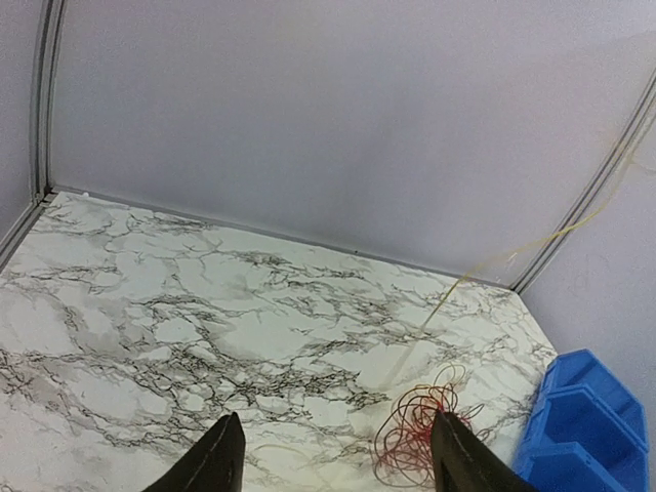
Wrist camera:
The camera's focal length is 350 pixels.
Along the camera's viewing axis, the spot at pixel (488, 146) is 62.6 cm out.
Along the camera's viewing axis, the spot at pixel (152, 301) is 40.4 cm out.
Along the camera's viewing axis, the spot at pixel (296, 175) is 59.7 cm out.
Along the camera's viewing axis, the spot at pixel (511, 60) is 51.5 cm out.
